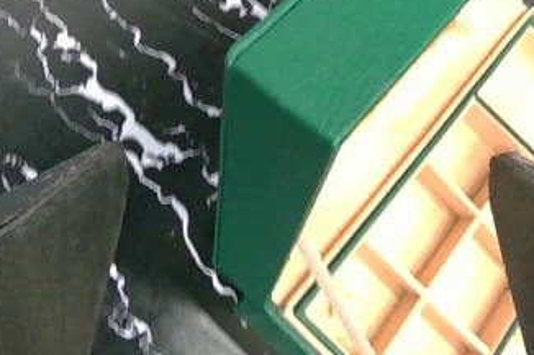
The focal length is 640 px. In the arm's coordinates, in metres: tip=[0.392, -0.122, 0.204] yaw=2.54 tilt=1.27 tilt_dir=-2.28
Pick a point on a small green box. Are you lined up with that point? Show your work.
Small green box: pixel (405, 67)
Spot straight below the gripper: (310, 168)
Error right in the picture: about 0.009 m
Error up in the picture: about 0.015 m
Picture right, in the arm's axes = (cos(yaw), sin(yaw)) = (cos(2.54), sin(2.54)) = (-0.824, 0.566)
Picture up, in the arm's axes = (-sin(yaw), cos(yaw)) = (-0.566, -0.824)
Move = error right * picture right + error up * picture up = 0.009 * (-0.824, 0.566) + 0.015 * (-0.566, -0.824) = (-0.016, -0.007) m
Target = tip + move = (0.392, -0.122) + (-0.016, -0.007) = (0.376, -0.129) m
Length of the move = sqrt((-0.016)^2 + (-0.007)^2) = 0.017 m
Lined up (within 0.02 m)? 0.017 < 0.02, so yes
